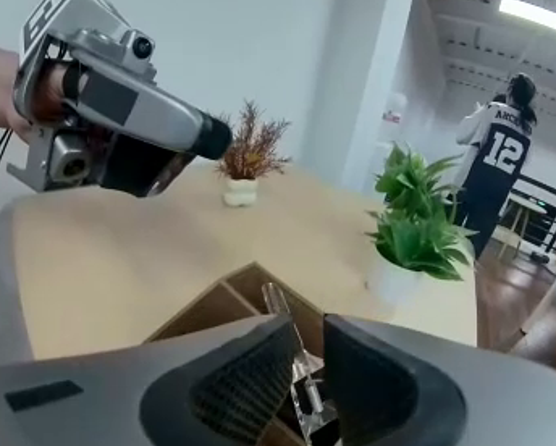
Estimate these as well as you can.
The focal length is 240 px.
- Is the wooden box at (202,307) at less than 40 cm from the camera? Reply YES or NO.
- YES
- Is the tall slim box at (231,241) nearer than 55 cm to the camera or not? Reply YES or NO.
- Not in frame
